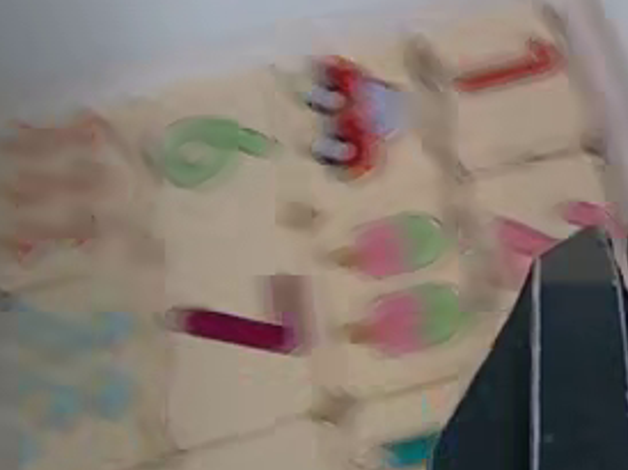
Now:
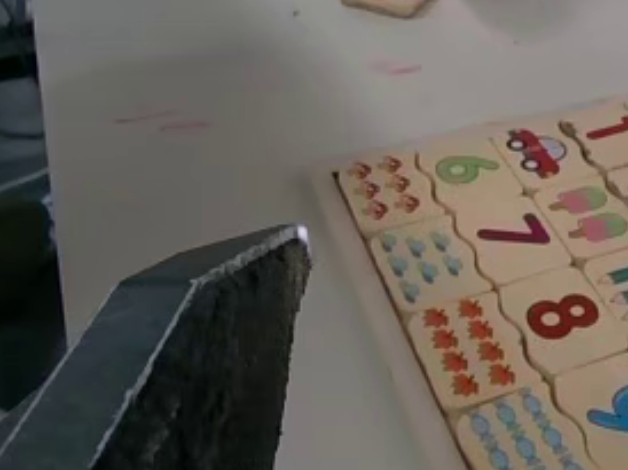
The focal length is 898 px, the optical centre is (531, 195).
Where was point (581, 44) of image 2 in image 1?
out of view
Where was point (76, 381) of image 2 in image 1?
on the gripper
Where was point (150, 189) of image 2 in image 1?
out of view
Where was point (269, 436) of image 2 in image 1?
on the gripper
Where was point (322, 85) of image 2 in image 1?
out of view
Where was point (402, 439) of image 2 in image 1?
out of view
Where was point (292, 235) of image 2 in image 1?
on the gripper
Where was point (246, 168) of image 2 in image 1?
out of view
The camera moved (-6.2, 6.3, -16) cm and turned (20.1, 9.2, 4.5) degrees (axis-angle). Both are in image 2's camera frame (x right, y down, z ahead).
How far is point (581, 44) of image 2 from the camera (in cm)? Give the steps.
Same point in image 1: out of view, so can't triangulate
Estimated depth ≈ 38.5 cm
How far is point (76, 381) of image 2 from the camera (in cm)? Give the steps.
Same point in image 1: it moves with the camera, so can't triangulate
Estimated depth ≈ 6.4 cm
